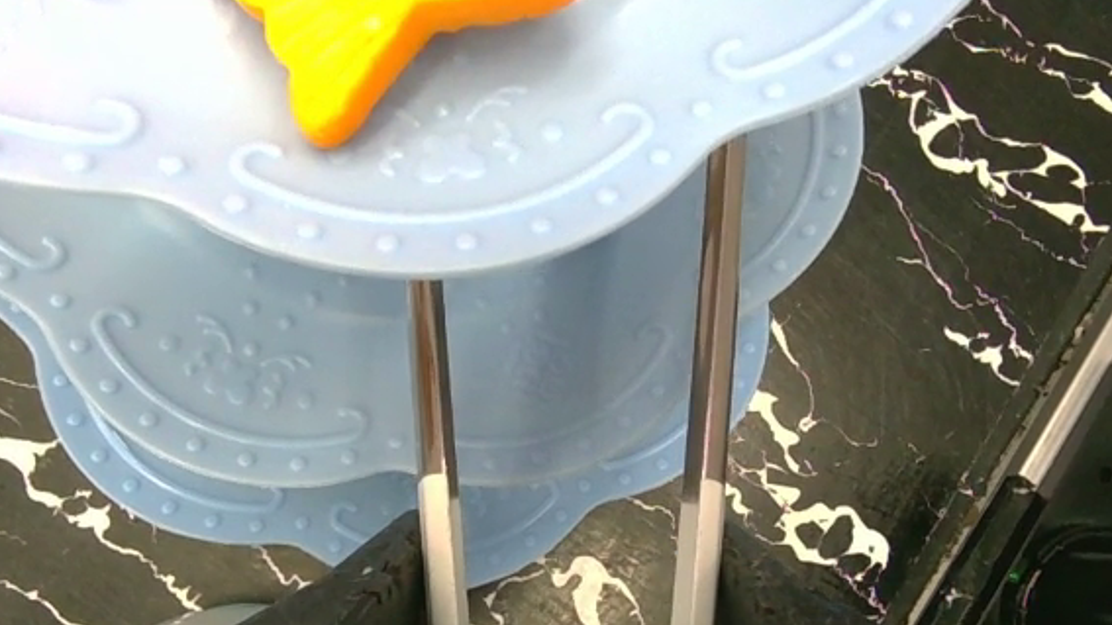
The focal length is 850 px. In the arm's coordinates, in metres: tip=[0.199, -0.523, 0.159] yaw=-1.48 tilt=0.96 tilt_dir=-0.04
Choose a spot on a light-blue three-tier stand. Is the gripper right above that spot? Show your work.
Light-blue three-tier stand: pixel (552, 187)
Where the gripper would land: (504, 519)
Error right in the image ~ -0.014 m (as if seen from straight overhead; perspective puts the point's pixel right of the landing spot)
Error up in the image ~ 0.038 m
Image right, in the arm's axes = (cos(yaw), sin(yaw)) = (cos(-1.48), sin(-1.48)) = (0.091, -0.996)
Image up, in the arm's axes = (-sin(yaw), cos(yaw)) = (0.996, 0.091)
Move = error right * image right + error up * image up = -0.014 * (0.091, -0.996) + 0.038 * (0.996, 0.091) = (0.037, 0.017) m
Target = tip + move = (0.199, -0.523) + (0.037, 0.017) = (0.236, -0.506) m
Distance to move = sqrt(0.037**2 + 0.017**2) = 0.041 m
Lined up (within 0.02 m)? 0.041 >= 0.02, so no
